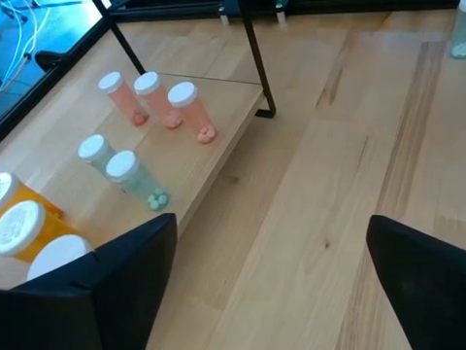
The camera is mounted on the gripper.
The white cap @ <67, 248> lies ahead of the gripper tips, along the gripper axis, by 8.5cm.
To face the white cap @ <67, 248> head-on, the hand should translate 13.0cm left and 6.2cm down.
